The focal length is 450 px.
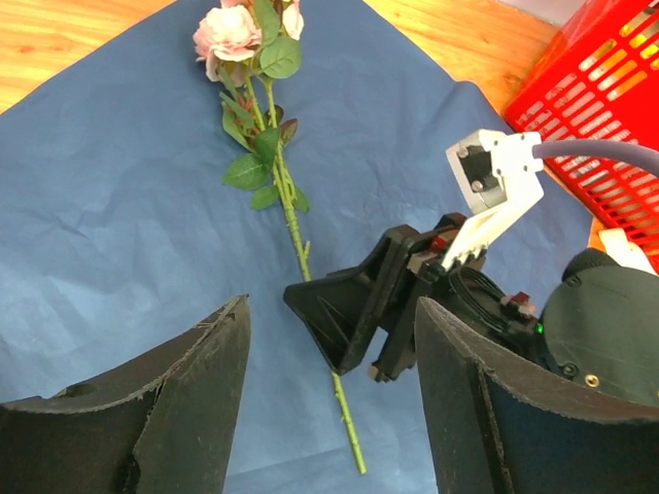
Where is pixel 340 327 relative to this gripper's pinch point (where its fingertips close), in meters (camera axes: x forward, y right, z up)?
(0.132, 0.006, -0.032)

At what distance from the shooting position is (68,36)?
36.5cm

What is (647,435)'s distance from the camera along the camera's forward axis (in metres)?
0.042

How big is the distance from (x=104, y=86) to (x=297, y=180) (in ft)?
0.572

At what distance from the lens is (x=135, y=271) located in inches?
12.54

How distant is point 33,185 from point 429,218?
13.43 inches

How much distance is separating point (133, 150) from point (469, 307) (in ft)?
0.918

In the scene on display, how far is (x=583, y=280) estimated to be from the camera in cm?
16.6

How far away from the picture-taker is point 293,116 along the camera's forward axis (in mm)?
433

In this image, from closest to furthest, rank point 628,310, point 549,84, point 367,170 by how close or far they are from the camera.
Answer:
point 628,310 → point 367,170 → point 549,84

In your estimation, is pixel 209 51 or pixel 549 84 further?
pixel 549 84

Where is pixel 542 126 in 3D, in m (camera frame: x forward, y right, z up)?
(0.544, 0.263, 0.150)

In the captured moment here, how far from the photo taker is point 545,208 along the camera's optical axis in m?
0.548

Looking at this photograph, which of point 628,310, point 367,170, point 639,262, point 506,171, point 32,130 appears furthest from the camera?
point 639,262

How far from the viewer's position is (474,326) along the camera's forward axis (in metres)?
0.237

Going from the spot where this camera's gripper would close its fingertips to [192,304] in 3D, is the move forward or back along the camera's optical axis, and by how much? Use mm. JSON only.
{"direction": "forward", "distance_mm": 180}

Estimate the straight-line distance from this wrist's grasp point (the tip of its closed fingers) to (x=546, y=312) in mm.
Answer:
82

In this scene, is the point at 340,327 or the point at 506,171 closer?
the point at 506,171

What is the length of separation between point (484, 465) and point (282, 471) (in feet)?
0.897

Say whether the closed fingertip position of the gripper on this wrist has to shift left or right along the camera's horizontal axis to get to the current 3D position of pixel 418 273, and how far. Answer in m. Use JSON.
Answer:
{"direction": "right", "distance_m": 0.045}

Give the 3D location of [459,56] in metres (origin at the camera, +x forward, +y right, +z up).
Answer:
(0.586, 0.172, 0.253)

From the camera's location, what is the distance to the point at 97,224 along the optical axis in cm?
31.9

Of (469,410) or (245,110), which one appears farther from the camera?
(245,110)

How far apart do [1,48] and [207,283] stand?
0.780 feet

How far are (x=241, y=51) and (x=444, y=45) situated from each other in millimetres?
320

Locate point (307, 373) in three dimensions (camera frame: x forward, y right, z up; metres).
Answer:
(0.353, -0.018, -0.100)

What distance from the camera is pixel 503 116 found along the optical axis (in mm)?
577
